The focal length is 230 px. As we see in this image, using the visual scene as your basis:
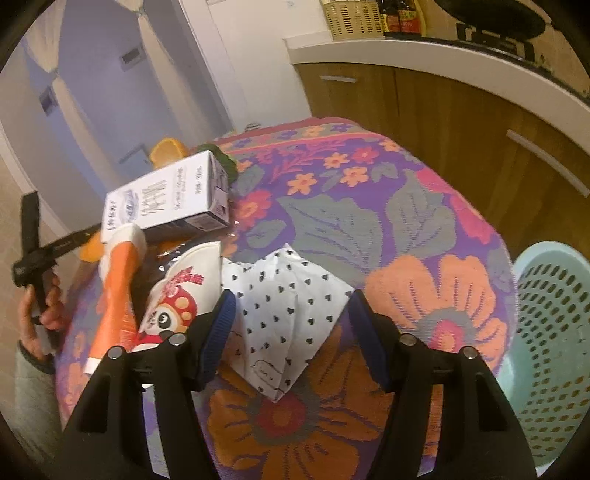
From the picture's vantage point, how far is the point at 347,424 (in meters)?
0.082

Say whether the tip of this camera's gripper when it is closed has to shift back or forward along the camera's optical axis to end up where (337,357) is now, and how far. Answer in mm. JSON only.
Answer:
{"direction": "back", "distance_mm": 23}

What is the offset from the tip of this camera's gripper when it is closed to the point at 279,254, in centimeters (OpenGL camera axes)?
(-0.9, 2.8, -0.5)

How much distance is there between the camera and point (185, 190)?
15.4cm

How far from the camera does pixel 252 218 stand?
0.198 meters

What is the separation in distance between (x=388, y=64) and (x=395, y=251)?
358mm

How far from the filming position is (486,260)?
0.354ft

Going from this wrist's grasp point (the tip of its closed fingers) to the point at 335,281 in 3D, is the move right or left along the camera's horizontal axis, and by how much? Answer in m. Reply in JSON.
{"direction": "right", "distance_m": 0.020}

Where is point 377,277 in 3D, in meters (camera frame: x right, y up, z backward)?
(0.050, -0.022, -0.128)

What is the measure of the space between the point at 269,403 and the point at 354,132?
27.2 cm

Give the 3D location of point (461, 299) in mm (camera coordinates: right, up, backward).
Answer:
(95, -33, -99)

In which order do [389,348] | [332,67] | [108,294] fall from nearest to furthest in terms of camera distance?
[389,348] → [108,294] → [332,67]

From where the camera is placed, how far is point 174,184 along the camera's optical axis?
0.159 meters

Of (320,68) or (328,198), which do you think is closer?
(328,198)

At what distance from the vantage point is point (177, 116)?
0.758 m

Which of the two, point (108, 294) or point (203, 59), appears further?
point (203, 59)

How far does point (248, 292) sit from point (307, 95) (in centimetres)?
71.4

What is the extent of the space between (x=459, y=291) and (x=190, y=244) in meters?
0.201

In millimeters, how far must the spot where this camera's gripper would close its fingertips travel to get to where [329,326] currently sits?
30

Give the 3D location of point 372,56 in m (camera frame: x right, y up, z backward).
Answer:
(0.143, 0.335, -0.295)

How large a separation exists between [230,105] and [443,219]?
0.642 meters

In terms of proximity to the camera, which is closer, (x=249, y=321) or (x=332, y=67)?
(x=249, y=321)

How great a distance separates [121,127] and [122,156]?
0.331 metres

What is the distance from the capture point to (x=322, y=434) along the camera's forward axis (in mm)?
81

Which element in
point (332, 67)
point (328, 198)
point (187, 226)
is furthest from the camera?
point (332, 67)

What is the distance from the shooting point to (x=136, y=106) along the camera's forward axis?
3.948ft

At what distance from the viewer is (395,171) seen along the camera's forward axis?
17.9 cm
